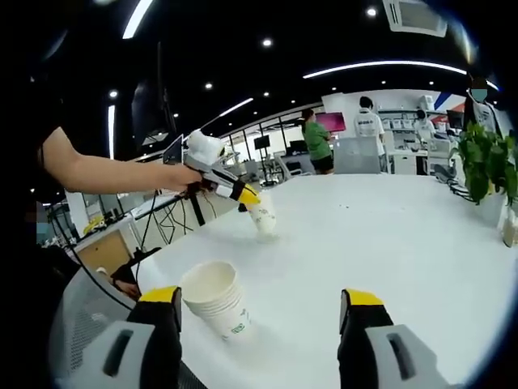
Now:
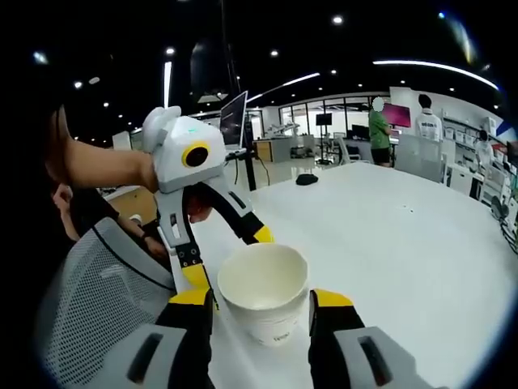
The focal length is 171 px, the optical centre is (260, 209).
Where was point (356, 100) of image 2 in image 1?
[291, 116]
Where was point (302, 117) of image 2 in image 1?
[241, 144]
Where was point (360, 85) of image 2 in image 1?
[293, 101]
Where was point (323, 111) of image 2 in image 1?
[260, 134]
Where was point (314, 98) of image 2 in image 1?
[250, 123]
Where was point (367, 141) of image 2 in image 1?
[307, 153]
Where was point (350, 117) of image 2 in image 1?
[287, 135]
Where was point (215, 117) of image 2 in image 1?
[158, 158]
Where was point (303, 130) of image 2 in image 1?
[243, 156]
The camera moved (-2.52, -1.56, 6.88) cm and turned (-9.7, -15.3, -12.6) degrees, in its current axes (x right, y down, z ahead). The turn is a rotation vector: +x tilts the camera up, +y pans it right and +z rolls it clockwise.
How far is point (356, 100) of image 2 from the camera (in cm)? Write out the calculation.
In image 1: (291, 116)
Lens distortion: too large to triangulate
Depth by eye ≈ 403.2 cm
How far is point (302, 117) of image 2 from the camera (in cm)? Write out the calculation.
In image 1: (241, 144)
Lens distortion: too large to triangulate
Depth by eye ≈ 507.3 cm
